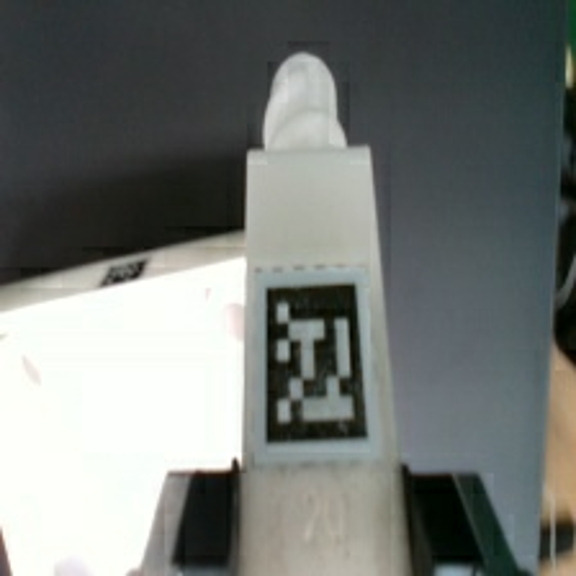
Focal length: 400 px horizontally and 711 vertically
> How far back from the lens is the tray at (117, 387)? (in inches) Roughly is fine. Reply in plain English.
It's 10 in away.
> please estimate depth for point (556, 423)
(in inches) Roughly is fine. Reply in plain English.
The camera is 50 in from point (556, 423).
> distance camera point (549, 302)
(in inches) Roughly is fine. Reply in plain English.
Close to 10 in.
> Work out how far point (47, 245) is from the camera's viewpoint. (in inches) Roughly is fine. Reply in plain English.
Depth: 9 in.
